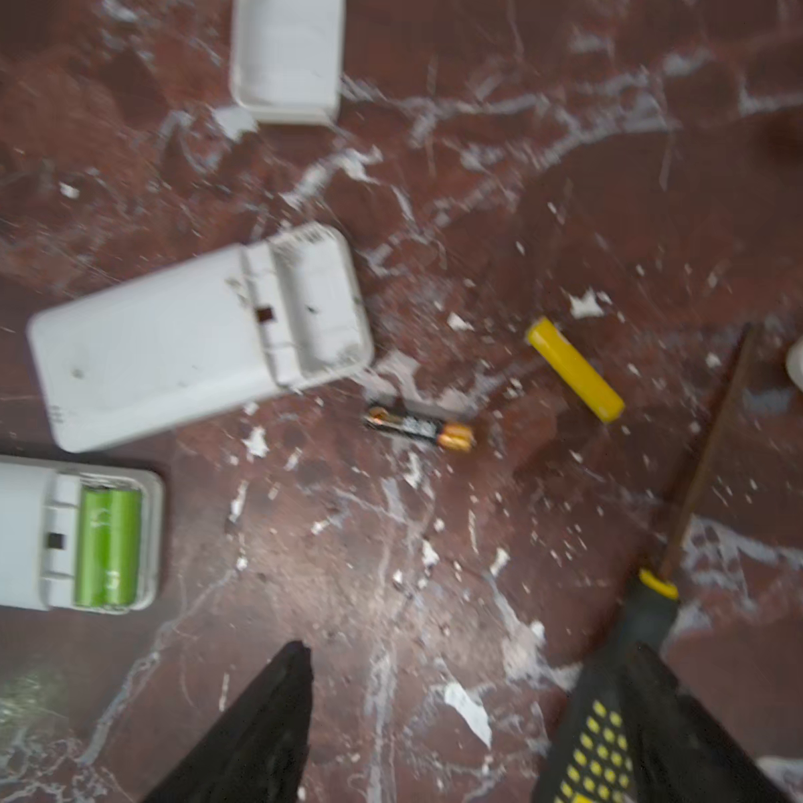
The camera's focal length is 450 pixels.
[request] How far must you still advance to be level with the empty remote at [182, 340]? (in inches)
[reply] Close to 3.9 in.
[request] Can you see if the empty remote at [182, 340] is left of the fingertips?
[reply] Yes
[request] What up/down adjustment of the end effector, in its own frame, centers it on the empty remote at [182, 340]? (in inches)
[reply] The gripper should go 1.3 in up.
